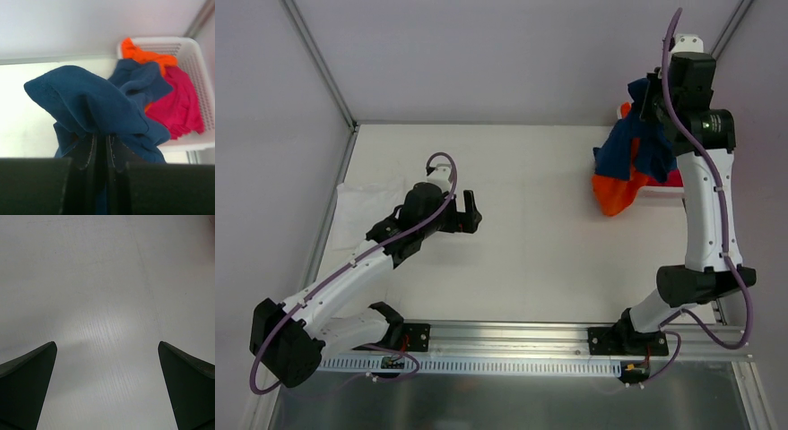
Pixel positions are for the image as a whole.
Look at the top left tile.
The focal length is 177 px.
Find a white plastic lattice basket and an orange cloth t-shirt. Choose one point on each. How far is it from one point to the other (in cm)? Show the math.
White plastic lattice basket: at (210, 111), depth ≈ 51.6 cm
Orange cloth t-shirt: at (147, 56), depth ≈ 57.7 cm
Gap across the image ≈ 24.9 cm
Depth gap = 57.7 - 51.6 = 6.1 cm
Total distance = √(gap across the image² + depth gap²) = √(24.9² + 6.1²) = 25.6 cm
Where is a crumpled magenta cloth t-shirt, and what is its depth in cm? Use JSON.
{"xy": [178, 106], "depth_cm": 53.4}
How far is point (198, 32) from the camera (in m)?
0.590
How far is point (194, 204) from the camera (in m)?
0.029
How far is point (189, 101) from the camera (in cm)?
55.4
